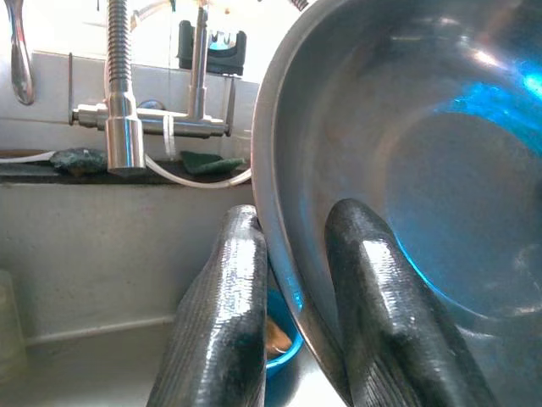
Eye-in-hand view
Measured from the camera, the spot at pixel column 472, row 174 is 146 mm away.
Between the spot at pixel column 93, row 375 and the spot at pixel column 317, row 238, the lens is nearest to the spot at pixel column 317, row 238.
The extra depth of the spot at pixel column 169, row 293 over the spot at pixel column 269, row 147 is 388 mm.
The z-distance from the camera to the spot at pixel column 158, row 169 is 401 mm.
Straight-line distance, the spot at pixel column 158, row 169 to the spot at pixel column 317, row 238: 330 mm.
